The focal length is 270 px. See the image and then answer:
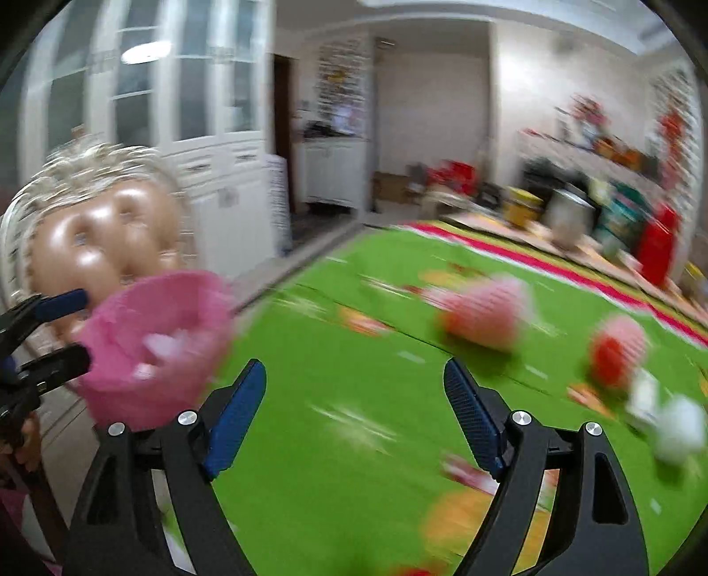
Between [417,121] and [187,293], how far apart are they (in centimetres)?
398.4

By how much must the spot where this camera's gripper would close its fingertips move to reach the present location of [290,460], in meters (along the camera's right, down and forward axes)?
(-0.052, 0.093, 0.049)

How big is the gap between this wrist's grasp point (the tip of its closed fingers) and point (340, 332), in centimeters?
18.2

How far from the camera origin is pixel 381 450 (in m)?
0.189

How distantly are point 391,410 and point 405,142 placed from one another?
13.533 feet

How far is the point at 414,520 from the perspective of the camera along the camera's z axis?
136 millimetres

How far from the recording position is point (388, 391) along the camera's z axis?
240mm

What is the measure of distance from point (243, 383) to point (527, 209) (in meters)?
0.792

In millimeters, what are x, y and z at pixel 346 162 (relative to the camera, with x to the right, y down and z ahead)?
(-114, -1527, 2954)

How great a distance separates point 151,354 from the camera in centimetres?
35.2

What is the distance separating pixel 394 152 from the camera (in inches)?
146.01

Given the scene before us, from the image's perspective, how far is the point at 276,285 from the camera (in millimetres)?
1897

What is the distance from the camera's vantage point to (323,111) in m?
2.981

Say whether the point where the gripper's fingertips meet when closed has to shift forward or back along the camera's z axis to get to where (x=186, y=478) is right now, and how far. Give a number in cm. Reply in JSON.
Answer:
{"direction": "back", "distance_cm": 8.4}

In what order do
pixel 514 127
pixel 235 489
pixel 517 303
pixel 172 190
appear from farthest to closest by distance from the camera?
pixel 514 127
pixel 172 190
pixel 517 303
pixel 235 489

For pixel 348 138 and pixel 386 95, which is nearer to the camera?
pixel 348 138

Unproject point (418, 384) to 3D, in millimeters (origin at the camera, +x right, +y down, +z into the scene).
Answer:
(59, 87, 245)

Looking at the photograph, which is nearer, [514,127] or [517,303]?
[517,303]

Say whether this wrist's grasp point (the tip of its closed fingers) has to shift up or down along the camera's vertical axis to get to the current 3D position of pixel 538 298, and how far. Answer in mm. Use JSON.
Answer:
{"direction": "up", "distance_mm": 28}

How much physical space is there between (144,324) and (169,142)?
1.249 m

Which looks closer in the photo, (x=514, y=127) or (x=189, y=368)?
(x=189, y=368)

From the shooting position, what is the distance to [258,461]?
0.574 feet

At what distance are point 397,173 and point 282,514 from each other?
4236mm

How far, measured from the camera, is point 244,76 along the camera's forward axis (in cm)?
124.5

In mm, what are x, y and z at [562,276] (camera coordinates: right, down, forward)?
(417, -33, 436)

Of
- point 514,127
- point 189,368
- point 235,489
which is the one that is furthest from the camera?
point 514,127

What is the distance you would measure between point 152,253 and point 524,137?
8.255 ft
